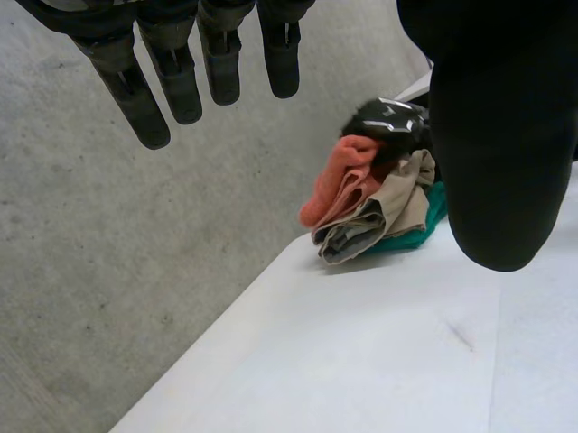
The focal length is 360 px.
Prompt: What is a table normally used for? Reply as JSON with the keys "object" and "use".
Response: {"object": "table", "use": "holding things on a flat raised surface"}

Prompt: How far is the beige garment @ column 388, row 212 from where the picture was taken? Reply in plain English.
Response: The image puts the beige garment @ column 388, row 212 at a depth of 53.6 cm.

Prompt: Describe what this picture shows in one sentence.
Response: Black robotic fingers are seen above a white tabletop with a small pile of coral, beige and teal cloths near its edge, and a grey floor beyond.

Prompt: Give me the depth of the spot at column 53, row 392. Reply in plain English.
Response: The spot at column 53, row 392 has a depth from the camera of 51.8 cm.

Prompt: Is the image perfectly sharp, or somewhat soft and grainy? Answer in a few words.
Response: Somewhat soft and grainy

Prompt: What distance is there between the beige garment @ column 388, row 212 and the orange towel @ column 339, row 176? Reply in plain English.
Response: Measured in 3D, the distance from the beige garment @ column 388, row 212 to the orange towel @ column 339, row 176 is 10.6 cm.

